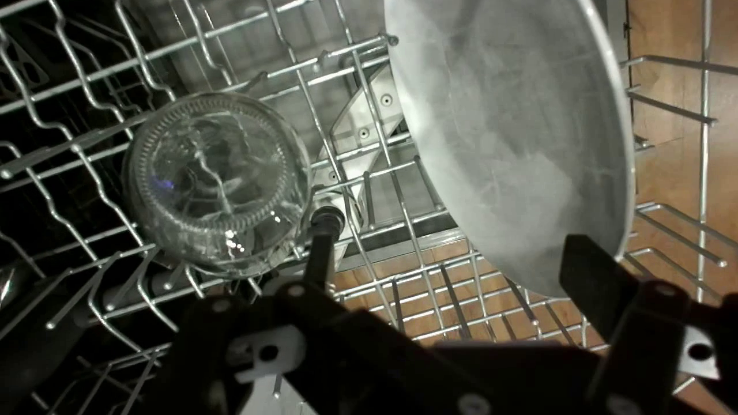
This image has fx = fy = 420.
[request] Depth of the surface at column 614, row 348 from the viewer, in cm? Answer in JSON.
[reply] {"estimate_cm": 8.7}
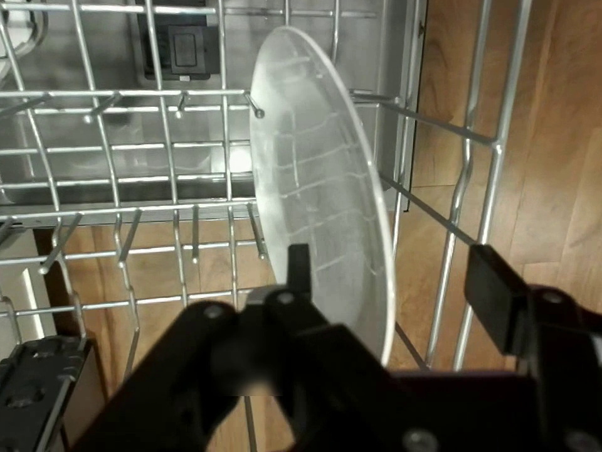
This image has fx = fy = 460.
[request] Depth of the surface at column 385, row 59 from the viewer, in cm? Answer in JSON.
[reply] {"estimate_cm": 71.5}
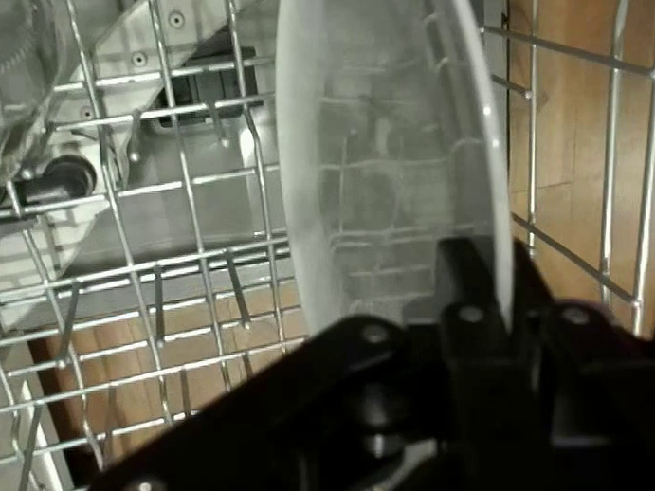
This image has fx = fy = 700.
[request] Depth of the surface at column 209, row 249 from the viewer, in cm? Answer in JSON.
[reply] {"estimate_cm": 44.5}
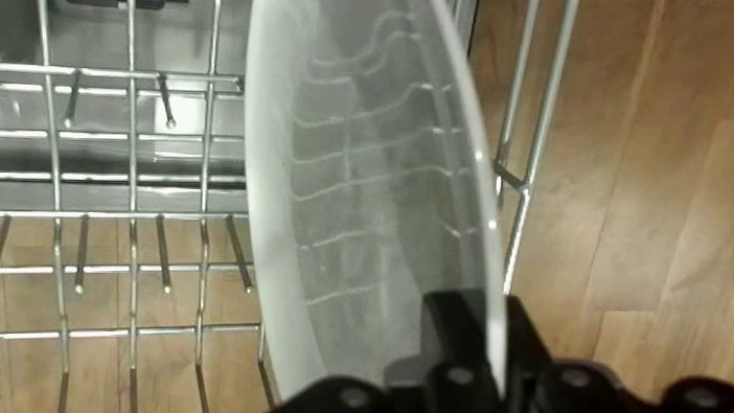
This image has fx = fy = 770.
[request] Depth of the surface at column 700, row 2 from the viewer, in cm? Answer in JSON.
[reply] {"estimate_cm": 115.2}
